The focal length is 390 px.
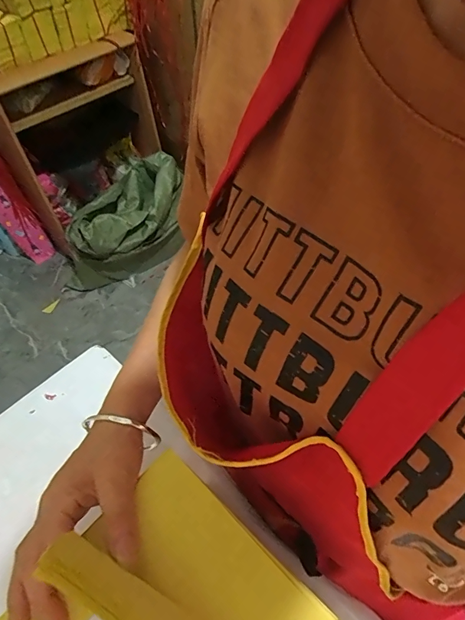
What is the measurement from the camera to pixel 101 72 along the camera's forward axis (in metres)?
1.608

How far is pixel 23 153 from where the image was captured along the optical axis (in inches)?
67.23

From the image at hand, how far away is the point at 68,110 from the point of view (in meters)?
1.587

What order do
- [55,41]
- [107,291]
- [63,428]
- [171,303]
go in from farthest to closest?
[107,291]
[55,41]
[63,428]
[171,303]

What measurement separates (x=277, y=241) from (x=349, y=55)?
0.245 feet

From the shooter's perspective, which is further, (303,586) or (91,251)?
(91,251)

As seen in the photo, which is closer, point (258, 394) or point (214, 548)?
point (258, 394)

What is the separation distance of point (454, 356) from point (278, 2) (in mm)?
171

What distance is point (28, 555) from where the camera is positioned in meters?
0.250

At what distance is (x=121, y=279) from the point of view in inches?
72.00

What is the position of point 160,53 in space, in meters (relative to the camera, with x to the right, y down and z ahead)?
(-0.296, -1.060, 1.616)

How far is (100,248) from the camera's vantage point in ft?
5.307

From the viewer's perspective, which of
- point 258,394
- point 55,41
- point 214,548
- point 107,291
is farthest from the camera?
point 107,291

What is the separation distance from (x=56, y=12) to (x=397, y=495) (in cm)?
189.0

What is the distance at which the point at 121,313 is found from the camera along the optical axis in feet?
5.747

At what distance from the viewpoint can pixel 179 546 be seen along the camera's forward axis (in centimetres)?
25.4

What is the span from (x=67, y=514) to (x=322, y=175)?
252 millimetres

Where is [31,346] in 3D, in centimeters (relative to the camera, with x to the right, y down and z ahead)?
(-85.0, 15.6, 165.5)

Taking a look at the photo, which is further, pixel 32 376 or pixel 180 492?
pixel 32 376

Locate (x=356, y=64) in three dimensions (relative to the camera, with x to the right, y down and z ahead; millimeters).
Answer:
(46, -92, 146)

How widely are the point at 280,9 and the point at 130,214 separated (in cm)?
161.4

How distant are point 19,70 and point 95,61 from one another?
1.007 ft

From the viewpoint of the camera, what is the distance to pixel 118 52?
1643 millimetres
